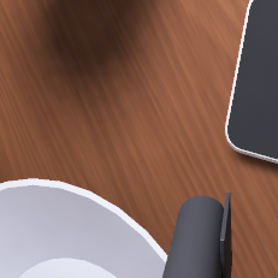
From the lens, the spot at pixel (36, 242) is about 35.9 centimetres away.
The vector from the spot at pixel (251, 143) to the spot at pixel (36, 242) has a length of 12.8 centimetres.
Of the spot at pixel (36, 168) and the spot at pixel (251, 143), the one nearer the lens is the spot at pixel (251, 143).
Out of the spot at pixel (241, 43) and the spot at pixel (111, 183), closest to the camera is the spot at pixel (241, 43).
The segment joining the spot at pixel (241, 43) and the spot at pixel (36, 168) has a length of 13.4 centimetres.
